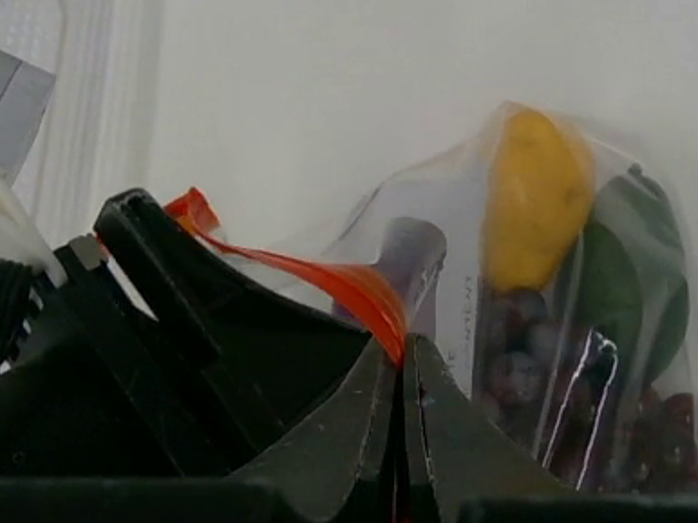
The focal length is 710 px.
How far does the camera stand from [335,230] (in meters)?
0.416

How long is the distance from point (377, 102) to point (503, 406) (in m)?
0.204

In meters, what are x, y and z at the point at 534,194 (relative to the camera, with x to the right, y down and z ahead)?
(0.094, -0.034, 0.353)

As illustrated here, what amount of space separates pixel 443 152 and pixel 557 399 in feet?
0.511

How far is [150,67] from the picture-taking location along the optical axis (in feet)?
1.739

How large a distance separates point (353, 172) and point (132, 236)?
0.810 feet

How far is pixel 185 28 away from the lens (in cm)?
53.0

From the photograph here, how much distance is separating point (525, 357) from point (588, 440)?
4.9cm

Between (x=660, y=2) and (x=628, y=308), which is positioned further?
(x=660, y=2)

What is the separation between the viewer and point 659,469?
304 millimetres

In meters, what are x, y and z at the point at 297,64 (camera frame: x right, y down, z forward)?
(-0.033, -0.131, 0.474)

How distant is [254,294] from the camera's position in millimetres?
205

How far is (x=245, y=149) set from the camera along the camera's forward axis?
468mm

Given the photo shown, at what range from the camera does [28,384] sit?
0.592 feet

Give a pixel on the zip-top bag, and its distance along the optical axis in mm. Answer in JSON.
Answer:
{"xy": [583, 357], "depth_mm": 331}

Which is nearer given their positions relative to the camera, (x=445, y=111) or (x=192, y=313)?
(x=192, y=313)

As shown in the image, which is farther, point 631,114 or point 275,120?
point 275,120

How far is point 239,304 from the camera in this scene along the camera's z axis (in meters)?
0.205
